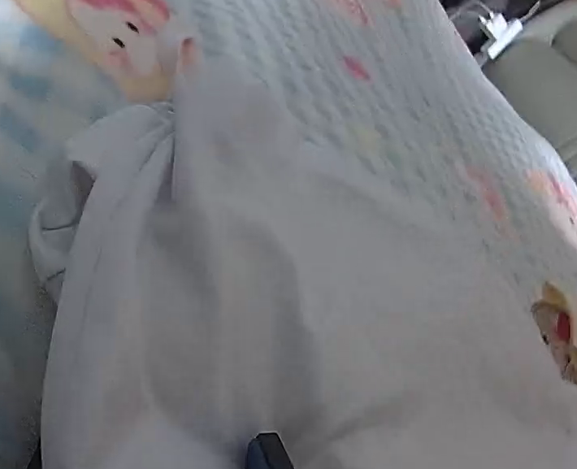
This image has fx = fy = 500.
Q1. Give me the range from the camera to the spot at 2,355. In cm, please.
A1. About 8.4 centimetres.

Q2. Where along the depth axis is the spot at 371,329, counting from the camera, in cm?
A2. Approximately 14.5 centimetres.

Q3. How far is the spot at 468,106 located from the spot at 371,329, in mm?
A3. Looks like 762 millimetres.

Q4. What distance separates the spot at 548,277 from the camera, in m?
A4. Roughly 0.589 metres.

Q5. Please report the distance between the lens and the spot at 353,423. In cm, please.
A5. The depth is 12.8 centimetres.

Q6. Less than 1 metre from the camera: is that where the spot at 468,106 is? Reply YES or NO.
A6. YES

